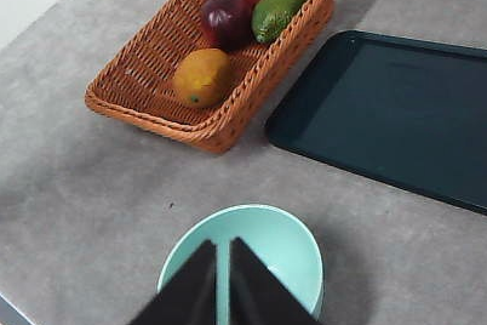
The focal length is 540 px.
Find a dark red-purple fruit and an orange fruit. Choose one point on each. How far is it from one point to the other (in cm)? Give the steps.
Dark red-purple fruit: pixel (228, 22), depth ~ 58.9 cm
Orange fruit: pixel (202, 77), depth ~ 54.5 cm
Difference in the image plane ~ 6.8 cm
Depth difference = 58.9 - 54.5 = 4.4 cm
Distance = sqrt(difference in the image plane**2 + depth difference**2) = sqrt(6.8**2 + 4.4**2) = 8.1 cm
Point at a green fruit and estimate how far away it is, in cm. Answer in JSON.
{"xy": [281, 12], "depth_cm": 56.7}
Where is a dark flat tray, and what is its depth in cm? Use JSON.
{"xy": [442, 125], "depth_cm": 46.4}
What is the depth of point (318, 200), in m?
0.462
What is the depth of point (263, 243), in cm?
41.9
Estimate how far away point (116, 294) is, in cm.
47.0
